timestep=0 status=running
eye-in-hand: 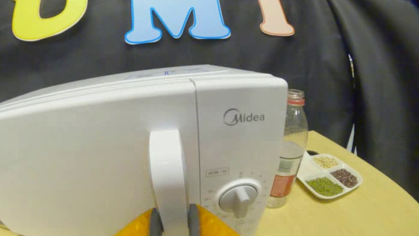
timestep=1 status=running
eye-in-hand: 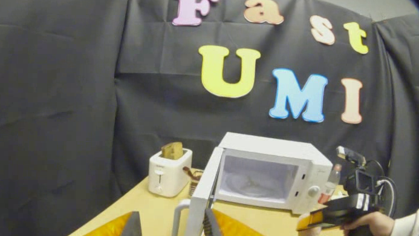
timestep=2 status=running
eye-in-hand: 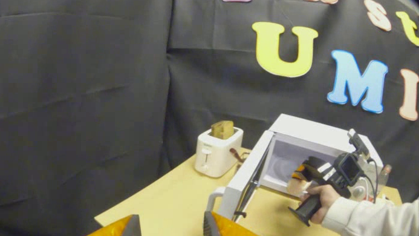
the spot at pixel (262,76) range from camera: 101.8 centimeters.
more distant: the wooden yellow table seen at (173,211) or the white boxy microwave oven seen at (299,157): The white boxy microwave oven.
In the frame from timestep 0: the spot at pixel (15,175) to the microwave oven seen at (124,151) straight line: 14.5 centimeters.
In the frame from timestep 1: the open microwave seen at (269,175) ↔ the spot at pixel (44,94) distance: 103.5 centimeters.
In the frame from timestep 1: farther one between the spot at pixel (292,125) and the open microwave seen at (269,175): The spot at pixel (292,125).
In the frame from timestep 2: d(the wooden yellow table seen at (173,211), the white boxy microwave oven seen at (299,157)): 52.9 centimeters.
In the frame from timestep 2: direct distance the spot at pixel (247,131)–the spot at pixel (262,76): 36.5 centimeters.
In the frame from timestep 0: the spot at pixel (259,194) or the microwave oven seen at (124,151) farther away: The spot at pixel (259,194).
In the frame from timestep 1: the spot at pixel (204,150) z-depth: 114.9 centimeters.
